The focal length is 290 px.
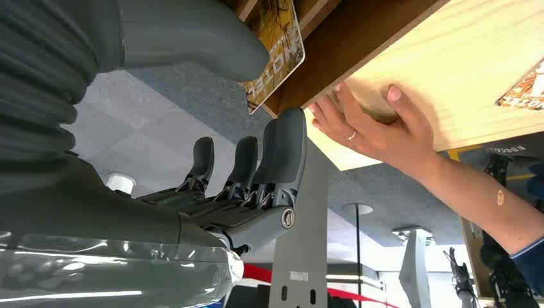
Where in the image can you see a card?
(276, 55)

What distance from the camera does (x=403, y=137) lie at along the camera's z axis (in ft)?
1.010
